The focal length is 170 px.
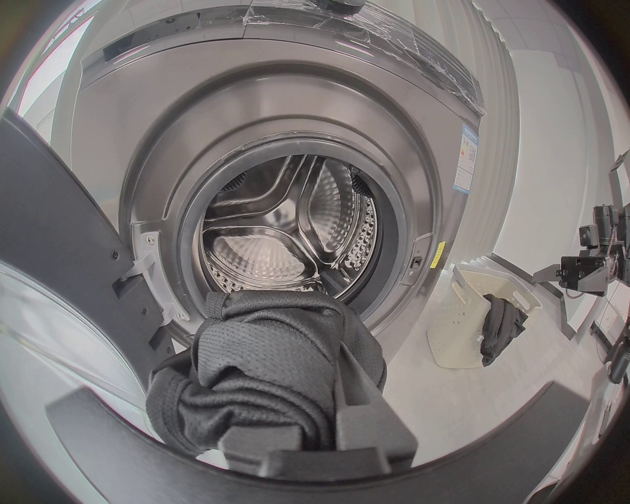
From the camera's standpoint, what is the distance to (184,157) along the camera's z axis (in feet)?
0.39

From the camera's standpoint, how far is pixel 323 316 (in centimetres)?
6.1

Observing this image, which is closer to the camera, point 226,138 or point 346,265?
point 226,138

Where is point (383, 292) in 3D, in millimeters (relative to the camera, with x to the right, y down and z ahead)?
(118, 70, 277)

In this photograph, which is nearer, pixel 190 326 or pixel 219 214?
pixel 190 326

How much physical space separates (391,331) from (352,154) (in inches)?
14.26

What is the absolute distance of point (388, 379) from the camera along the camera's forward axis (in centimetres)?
47.7

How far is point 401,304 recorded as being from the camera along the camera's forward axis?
1.005 ft

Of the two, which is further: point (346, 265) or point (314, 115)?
point (346, 265)

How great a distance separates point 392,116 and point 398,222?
134mm

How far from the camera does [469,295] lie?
16.30 inches

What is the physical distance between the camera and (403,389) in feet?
1.43

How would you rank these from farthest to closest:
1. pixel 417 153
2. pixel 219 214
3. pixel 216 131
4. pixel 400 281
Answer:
pixel 219 214 > pixel 400 281 > pixel 417 153 > pixel 216 131

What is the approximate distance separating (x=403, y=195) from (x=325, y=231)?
0.34 m

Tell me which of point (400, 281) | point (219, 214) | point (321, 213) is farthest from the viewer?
point (321, 213)

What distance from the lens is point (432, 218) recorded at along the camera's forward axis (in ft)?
0.77

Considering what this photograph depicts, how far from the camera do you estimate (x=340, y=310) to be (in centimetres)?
6.9

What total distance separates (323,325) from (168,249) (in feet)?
0.62

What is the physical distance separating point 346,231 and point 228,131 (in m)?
0.47

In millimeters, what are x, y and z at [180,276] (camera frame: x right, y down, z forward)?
(-156, 29, 166)

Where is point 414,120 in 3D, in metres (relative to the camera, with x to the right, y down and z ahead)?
(0.119, -0.156, 0.152)

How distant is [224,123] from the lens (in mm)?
118

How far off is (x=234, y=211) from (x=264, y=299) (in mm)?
434
